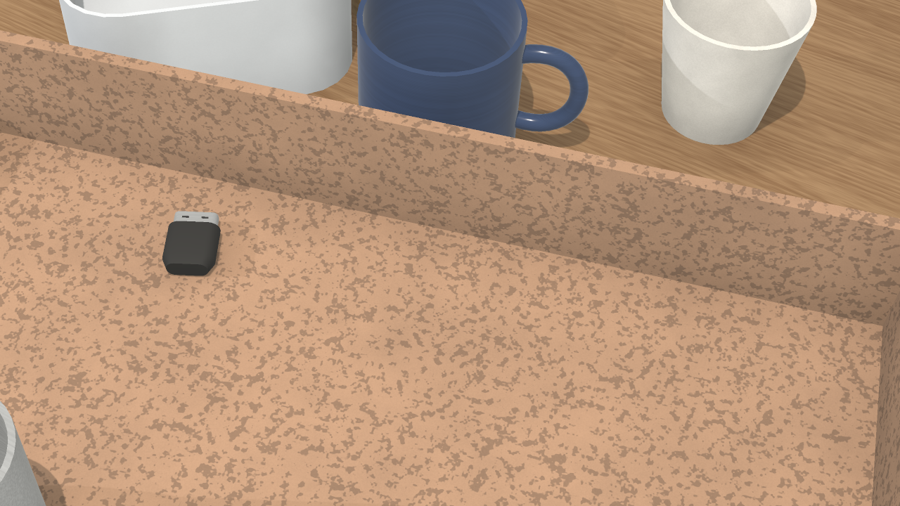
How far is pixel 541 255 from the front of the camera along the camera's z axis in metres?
0.71

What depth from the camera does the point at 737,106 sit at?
74.5 centimetres

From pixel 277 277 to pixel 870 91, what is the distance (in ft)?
1.23

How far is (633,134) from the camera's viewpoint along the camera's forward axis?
2.554ft

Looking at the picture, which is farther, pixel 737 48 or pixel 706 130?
pixel 706 130

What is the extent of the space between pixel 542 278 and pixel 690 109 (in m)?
0.14

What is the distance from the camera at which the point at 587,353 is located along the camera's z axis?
2.215 feet

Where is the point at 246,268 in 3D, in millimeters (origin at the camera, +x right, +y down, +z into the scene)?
(-105, 8, 701)

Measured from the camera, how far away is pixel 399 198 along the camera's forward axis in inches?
28.07

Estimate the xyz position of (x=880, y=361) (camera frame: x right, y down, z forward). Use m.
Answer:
(0.216, 0.055, 0.679)

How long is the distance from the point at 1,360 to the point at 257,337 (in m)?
0.12

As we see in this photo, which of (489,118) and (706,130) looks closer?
(489,118)

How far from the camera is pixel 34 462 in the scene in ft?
2.05

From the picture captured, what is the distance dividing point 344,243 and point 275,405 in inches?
4.16

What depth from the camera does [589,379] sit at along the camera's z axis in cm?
66.5

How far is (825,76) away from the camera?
81.6 cm

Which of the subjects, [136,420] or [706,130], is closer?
[136,420]
